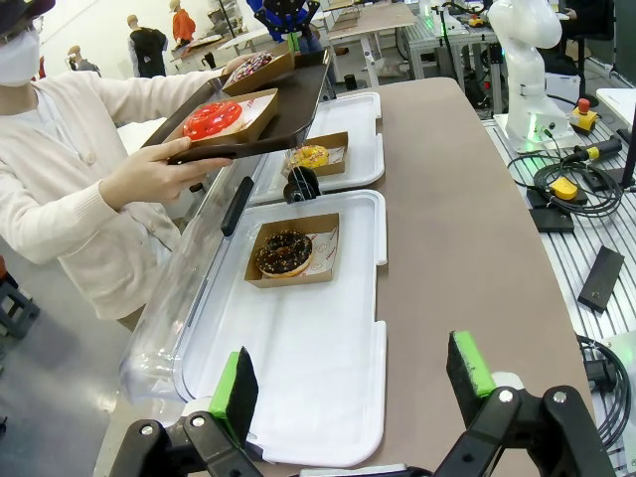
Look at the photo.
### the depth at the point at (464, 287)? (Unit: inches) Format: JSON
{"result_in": 18.2}

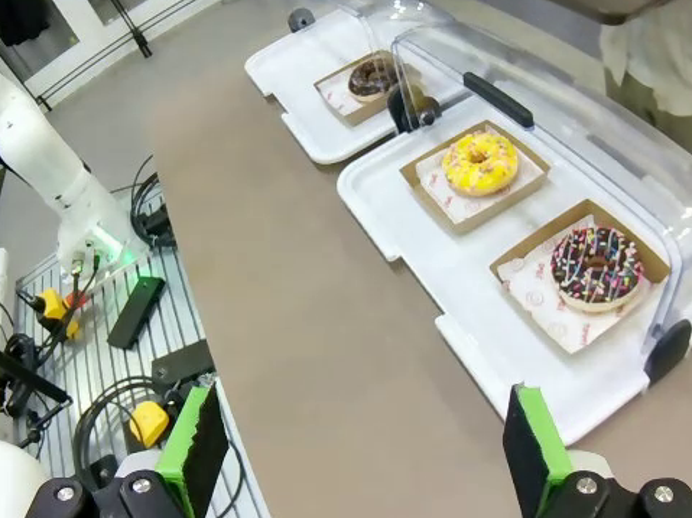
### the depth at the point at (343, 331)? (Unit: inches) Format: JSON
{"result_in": 22.8}

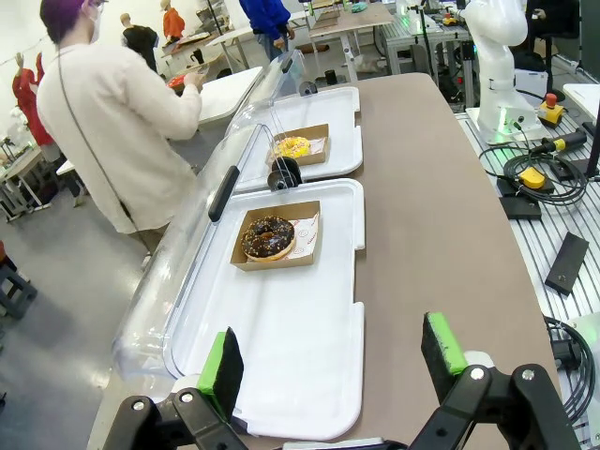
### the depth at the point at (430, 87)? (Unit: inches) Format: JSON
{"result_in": 35.1}

